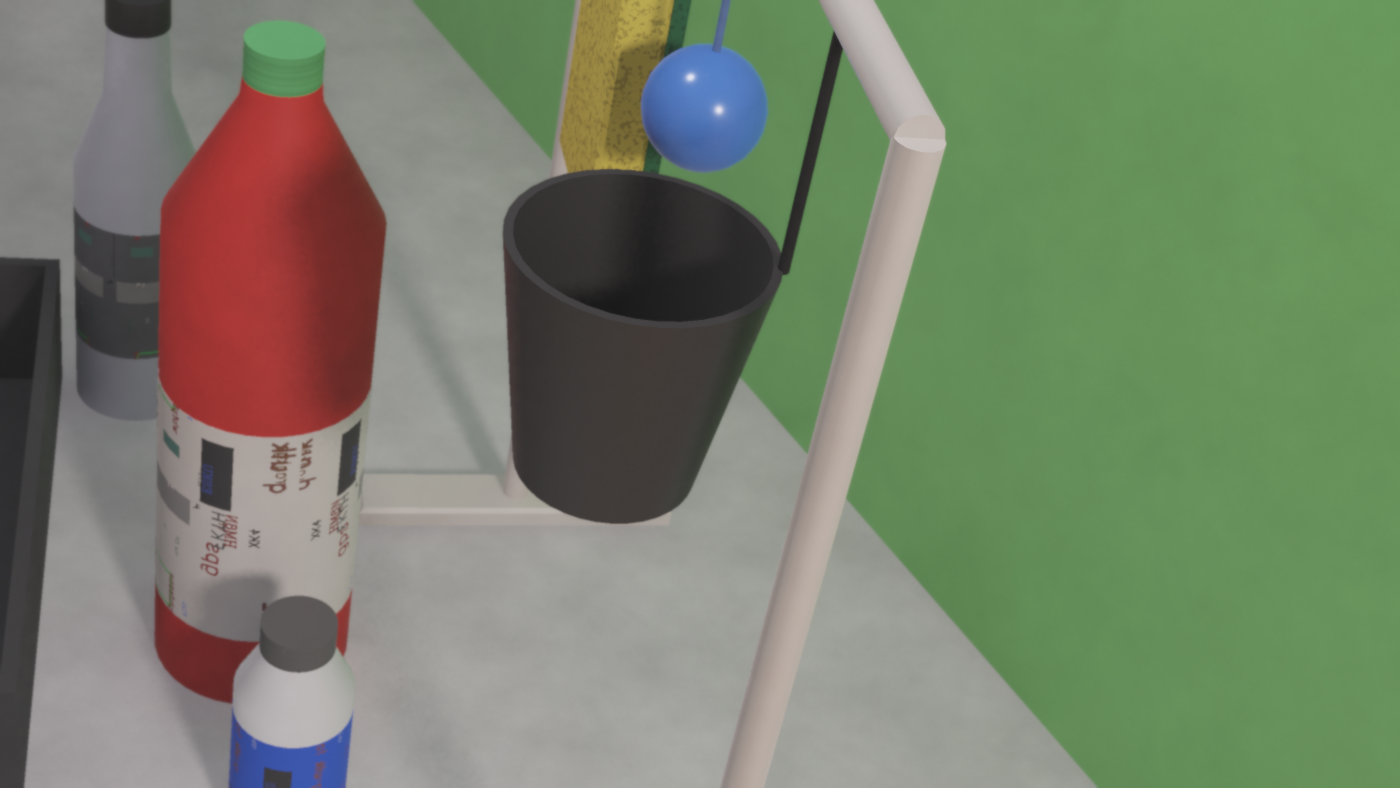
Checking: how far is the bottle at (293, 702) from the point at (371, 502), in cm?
Around 22.7 cm, point to point.
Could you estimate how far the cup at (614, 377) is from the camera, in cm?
The camera is 56.8 cm from the cup at (614, 377).
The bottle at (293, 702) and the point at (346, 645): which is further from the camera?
The point at (346, 645) is farther.
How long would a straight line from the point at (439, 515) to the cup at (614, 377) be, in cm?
Roughly 46.0 cm in a straight line.
